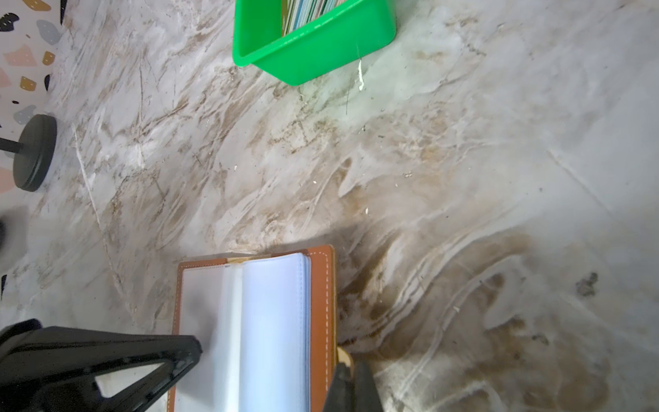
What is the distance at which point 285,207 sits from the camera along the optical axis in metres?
0.184

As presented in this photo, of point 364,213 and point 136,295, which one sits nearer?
point 364,213

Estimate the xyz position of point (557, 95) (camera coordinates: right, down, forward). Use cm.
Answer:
(9.5, -4.3, 11.1)

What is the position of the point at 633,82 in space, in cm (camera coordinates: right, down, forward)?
(11.4, -4.3, 9.8)

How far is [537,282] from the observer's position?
0.338 feet

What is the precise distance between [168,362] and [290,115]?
0.157m

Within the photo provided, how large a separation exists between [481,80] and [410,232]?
75 mm

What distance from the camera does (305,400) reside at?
0.406 feet

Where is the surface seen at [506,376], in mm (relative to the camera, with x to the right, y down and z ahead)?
(70, 63, 103)

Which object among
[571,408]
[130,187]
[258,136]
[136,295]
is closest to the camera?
[571,408]

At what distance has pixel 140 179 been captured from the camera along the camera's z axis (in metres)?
0.297

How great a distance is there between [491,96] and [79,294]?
0.422 metres

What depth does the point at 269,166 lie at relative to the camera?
0.199 metres

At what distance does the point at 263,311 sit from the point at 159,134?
0.735 ft

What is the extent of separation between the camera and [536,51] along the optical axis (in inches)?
4.68

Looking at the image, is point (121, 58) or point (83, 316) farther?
point (121, 58)

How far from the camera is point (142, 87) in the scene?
33.3 centimetres

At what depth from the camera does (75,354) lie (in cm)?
14.7

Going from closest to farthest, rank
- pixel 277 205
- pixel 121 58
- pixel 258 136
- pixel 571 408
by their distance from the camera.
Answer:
pixel 571 408 → pixel 277 205 → pixel 258 136 → pixel 121 58

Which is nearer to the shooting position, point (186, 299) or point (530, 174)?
point (530, 174)

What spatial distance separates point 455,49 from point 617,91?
0.069 m

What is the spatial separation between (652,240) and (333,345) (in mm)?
122

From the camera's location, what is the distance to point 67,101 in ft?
1.531
